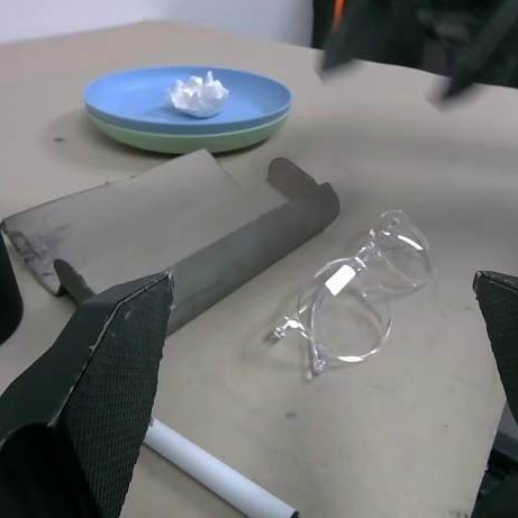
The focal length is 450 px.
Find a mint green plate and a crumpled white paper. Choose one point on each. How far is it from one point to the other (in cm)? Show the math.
Mint green plate: pixel (175, 139), depth ≈ 37.0 cm
Crumpled white paper: pixel (199, 91), depth ≈ 43.3 cm
Offset in the image plane ≈ 6.4 cm
Depth offset = 43.3 − 37.0 = 6.3 cm
Total distance = √(offset in the image plane² + depth offset²) = √(6.4² + 6.3²) = 9.0 cm
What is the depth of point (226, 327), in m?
0.225
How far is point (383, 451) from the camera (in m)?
0.177
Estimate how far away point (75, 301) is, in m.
0.232
